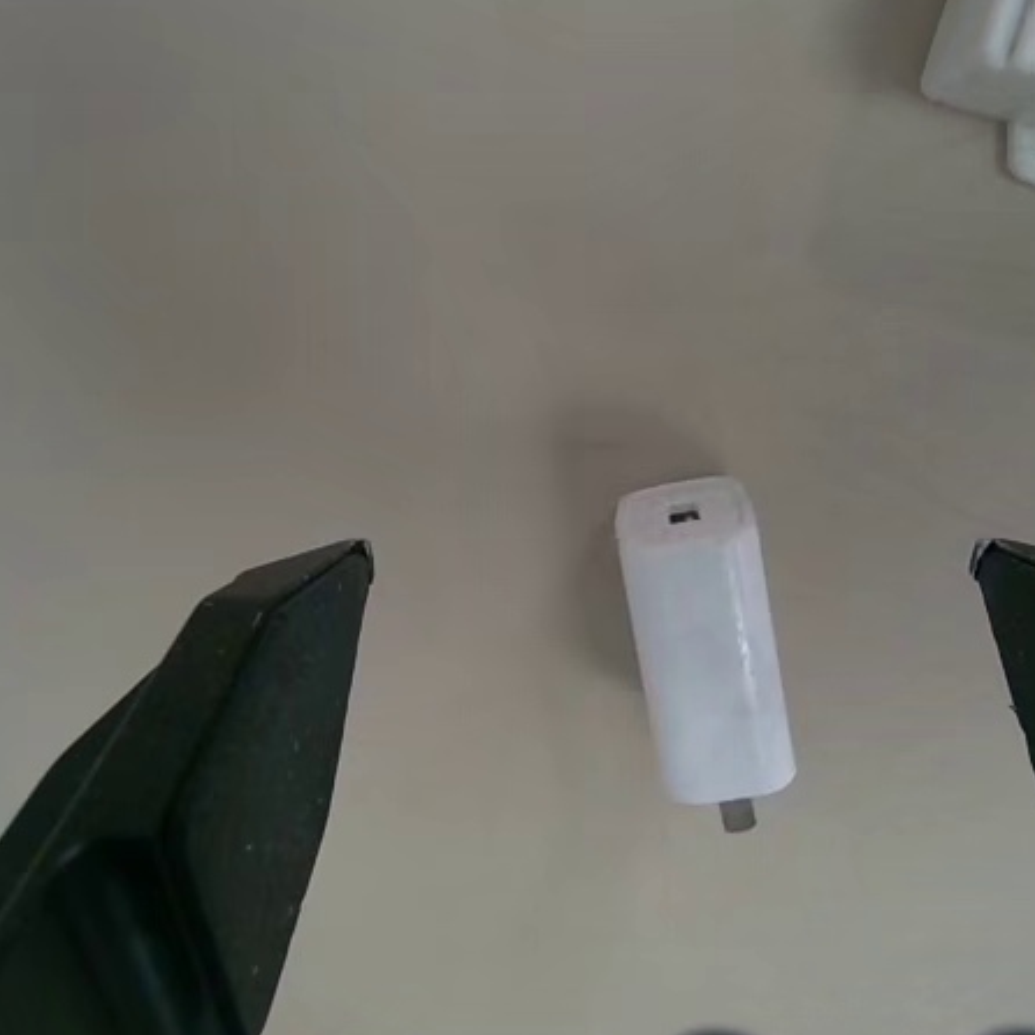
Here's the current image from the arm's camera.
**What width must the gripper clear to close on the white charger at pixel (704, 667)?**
0.022 metres

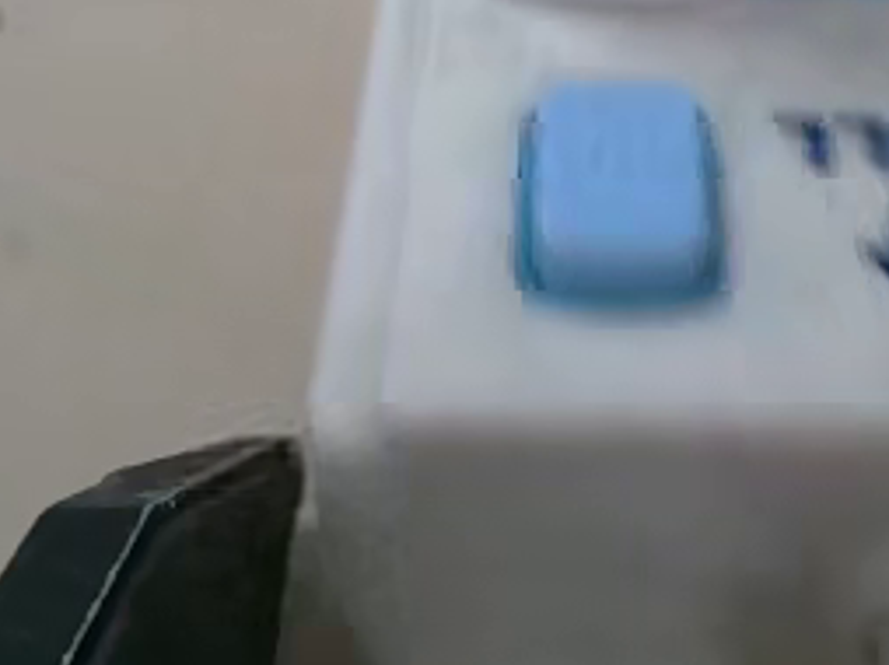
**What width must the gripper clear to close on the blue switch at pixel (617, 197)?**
0.014 metres

